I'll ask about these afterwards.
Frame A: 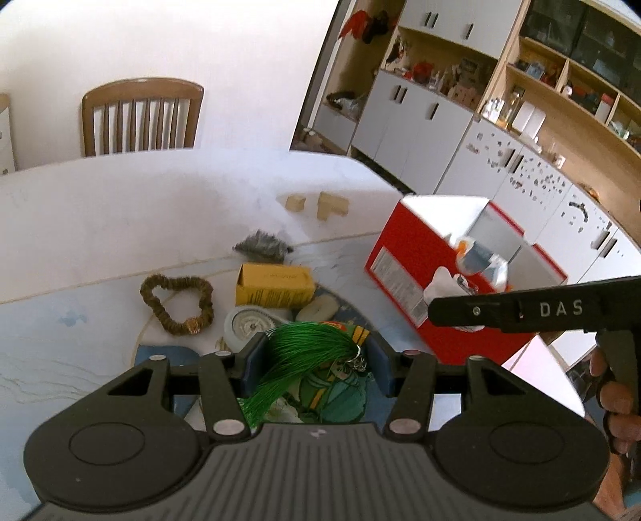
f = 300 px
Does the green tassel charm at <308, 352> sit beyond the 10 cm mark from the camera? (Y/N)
Y
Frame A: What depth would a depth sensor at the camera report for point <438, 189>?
205.5 cm
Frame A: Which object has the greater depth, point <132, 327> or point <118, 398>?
point <132, 327>
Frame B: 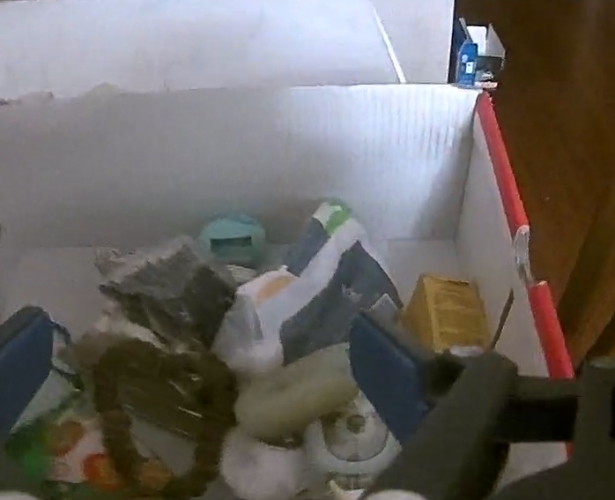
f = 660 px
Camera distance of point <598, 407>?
8.2 cm
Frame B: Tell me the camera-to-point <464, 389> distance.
9.0 cm
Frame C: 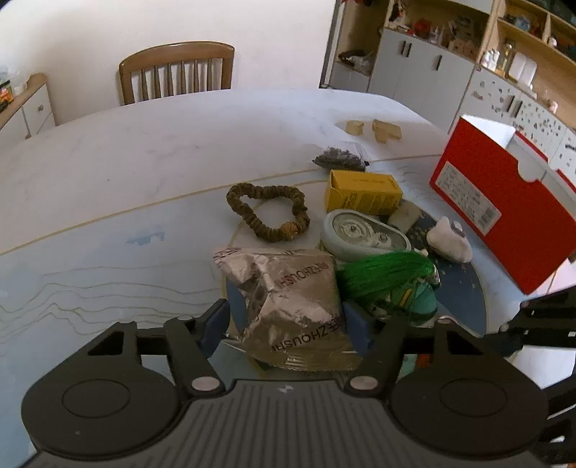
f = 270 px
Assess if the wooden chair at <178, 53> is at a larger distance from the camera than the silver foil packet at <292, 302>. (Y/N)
Y
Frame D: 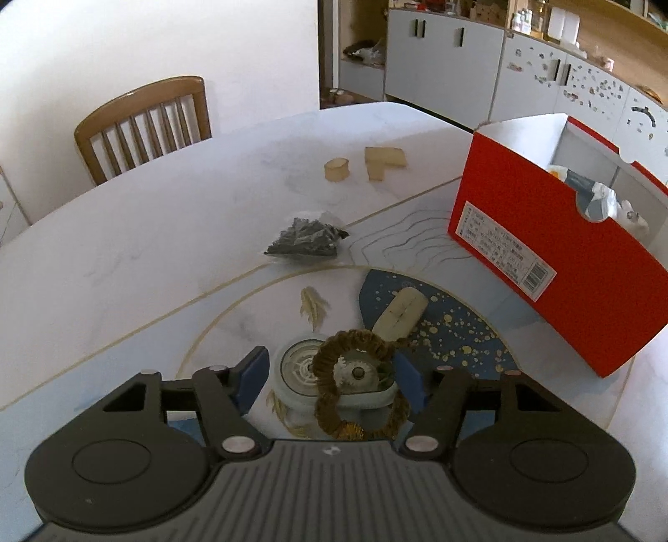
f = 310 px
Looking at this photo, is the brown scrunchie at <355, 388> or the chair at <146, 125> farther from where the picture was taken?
the chair
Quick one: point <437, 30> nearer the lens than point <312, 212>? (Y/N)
N
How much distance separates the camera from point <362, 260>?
26.1 cm
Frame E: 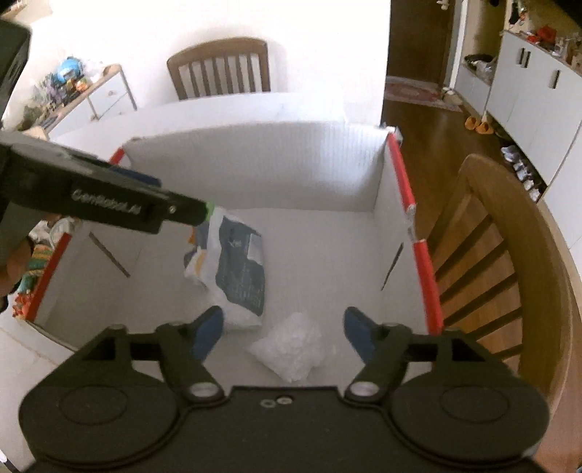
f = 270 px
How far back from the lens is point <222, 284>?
19.8 cm
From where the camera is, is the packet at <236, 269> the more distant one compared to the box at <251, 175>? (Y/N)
N
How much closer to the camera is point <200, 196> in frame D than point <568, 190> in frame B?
115.3 cm
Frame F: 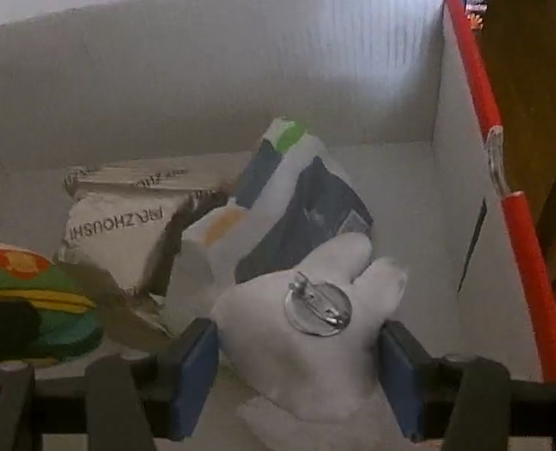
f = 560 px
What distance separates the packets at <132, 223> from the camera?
25.5 cm
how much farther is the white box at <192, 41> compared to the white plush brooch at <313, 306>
12.9 cm
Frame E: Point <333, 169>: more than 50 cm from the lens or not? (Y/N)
N
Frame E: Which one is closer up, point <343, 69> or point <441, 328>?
point <441, 328>
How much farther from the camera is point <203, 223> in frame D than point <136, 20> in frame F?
4.0 cm
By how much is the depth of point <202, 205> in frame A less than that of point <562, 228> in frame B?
101.7 cm
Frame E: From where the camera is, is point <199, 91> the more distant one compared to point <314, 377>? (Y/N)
Y
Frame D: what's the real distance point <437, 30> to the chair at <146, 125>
195.4 cm
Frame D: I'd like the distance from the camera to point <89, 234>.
29.2 cm
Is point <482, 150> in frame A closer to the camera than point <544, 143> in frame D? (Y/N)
N
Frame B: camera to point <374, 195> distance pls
36.3 cm
